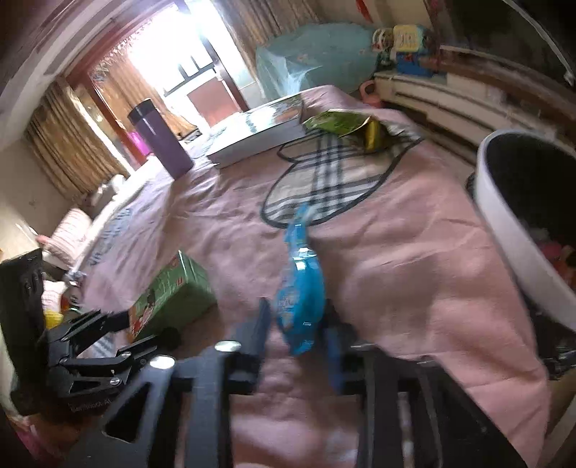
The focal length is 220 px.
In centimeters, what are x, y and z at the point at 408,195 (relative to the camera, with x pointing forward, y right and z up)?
(14.8, 8.8, 3.9)

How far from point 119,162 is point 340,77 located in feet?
7.682

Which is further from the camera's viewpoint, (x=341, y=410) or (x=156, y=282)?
(x=156, y=282)

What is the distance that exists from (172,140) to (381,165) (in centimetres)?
42.0

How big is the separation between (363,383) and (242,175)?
28.3cm

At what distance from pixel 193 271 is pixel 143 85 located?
4.035 meters

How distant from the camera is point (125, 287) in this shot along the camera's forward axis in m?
0.250

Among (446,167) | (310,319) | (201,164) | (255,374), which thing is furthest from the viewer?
(201,164)

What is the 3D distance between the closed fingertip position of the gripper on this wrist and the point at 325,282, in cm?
2.6

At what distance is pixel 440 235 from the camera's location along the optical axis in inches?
4.59

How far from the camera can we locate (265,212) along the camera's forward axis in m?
0.214

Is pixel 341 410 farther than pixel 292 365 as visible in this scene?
No

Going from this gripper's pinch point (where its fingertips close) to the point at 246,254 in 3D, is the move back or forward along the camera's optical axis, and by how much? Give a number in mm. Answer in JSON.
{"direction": "forward", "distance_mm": 57}

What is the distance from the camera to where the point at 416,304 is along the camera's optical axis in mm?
106

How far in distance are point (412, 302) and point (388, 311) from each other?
0.56 inches

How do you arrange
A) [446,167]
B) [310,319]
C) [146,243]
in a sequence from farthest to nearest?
[146,243]
[446,167]
[310,319]

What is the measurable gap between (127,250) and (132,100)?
3.817m

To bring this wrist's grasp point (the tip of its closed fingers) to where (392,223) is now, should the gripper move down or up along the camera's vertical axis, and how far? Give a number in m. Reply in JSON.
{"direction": "up", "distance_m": 0.053}

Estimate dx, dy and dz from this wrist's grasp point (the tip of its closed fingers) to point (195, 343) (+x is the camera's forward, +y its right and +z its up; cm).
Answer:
(1.9, -7.6, -3.9)

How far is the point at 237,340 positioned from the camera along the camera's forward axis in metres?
0.080

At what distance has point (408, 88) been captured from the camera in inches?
35.62

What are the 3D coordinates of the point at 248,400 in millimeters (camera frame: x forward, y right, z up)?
(108, -27, -92)

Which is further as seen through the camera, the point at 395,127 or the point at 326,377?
the point at 395,127

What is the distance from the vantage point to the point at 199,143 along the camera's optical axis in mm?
547

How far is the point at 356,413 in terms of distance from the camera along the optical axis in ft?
0.276

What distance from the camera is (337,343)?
0.078m

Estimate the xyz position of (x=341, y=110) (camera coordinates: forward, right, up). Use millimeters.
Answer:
(221, 57, 160)
